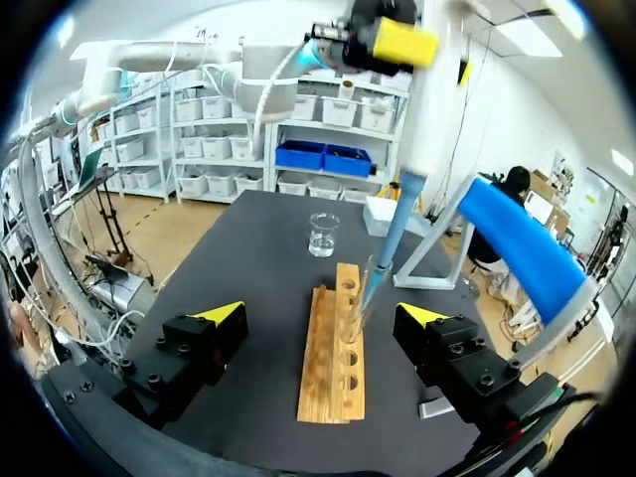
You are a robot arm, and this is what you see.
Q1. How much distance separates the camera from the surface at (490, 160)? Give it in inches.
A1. 79.2 in or so.

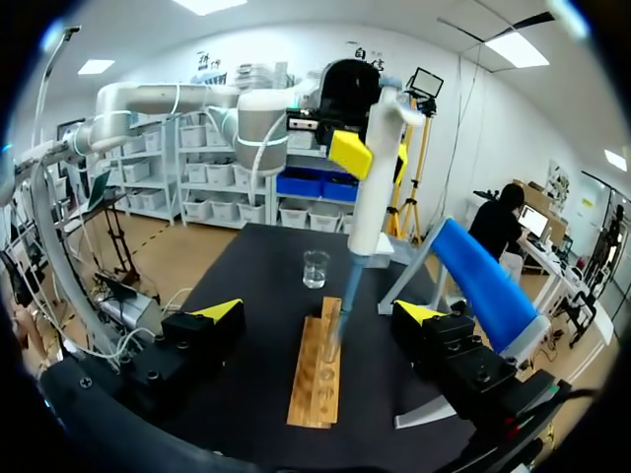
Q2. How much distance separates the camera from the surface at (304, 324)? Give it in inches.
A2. 16.7 in or so.

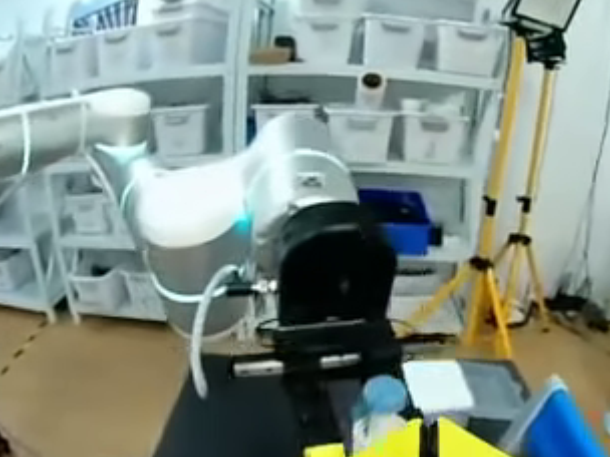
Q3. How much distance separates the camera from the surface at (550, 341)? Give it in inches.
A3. 81.5 in or so.

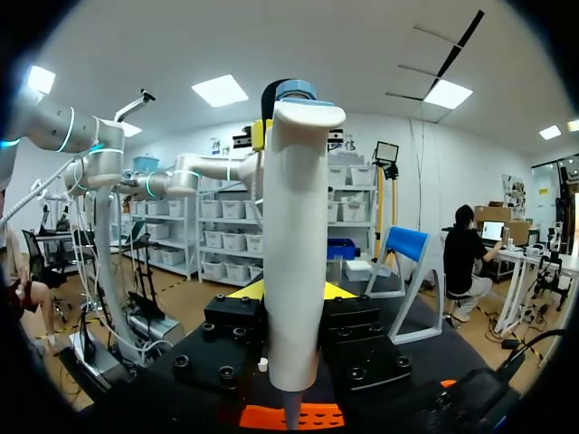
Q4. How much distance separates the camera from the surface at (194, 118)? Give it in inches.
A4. 108.0 in or so.

